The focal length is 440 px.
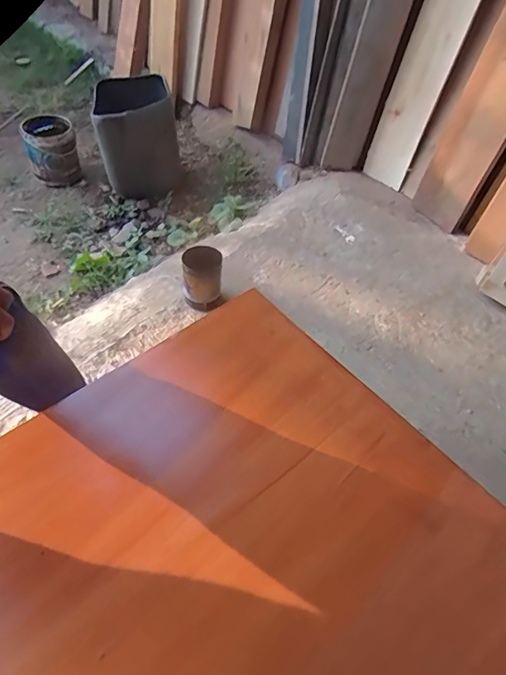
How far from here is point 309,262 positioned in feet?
4.34

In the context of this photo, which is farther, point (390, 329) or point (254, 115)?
point (254, 115)

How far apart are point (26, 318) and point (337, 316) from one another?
780mm

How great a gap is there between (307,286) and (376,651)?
3.060ft

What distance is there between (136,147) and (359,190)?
2.632 feet

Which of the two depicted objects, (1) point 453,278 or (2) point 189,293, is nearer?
(2) point 189,293

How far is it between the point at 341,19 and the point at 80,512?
1522 millimetres

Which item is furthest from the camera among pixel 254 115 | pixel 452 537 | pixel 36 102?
pixel 36 102

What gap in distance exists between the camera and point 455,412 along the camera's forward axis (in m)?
1.06

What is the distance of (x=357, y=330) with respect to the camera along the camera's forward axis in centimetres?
119.9

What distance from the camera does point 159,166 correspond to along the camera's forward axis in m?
1.59

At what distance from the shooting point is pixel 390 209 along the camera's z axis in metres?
1.51

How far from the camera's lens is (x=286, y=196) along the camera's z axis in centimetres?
158.7

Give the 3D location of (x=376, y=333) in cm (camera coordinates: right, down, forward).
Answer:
(33.1, -1.1, 119.7)

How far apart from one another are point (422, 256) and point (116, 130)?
3.568 ft

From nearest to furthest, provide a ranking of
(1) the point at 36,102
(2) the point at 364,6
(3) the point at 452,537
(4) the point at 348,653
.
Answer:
(4) the point at 348,653, (3) the point at 452,537, (2) the point at 364,6, (1) the point at 36,102

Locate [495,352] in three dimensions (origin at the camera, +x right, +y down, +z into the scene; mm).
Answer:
(633, 40, 1159)

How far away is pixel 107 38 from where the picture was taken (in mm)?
2236

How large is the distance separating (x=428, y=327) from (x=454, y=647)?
33.90 inches

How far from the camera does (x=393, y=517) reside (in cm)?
55.1

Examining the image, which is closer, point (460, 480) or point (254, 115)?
point (460, 480)

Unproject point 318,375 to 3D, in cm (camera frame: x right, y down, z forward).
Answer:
(10.1, 5.9, 68.4)

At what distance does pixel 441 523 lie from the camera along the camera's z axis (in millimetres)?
543
